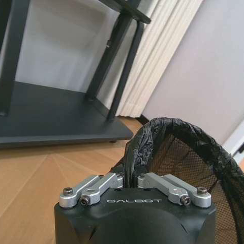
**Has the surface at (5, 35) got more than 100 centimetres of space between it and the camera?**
No

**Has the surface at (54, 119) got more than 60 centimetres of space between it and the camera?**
Yes

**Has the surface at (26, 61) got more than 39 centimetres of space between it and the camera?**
Yes

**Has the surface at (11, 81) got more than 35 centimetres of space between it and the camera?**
Yes

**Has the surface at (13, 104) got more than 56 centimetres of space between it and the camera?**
Yes

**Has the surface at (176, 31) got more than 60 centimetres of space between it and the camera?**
Yes

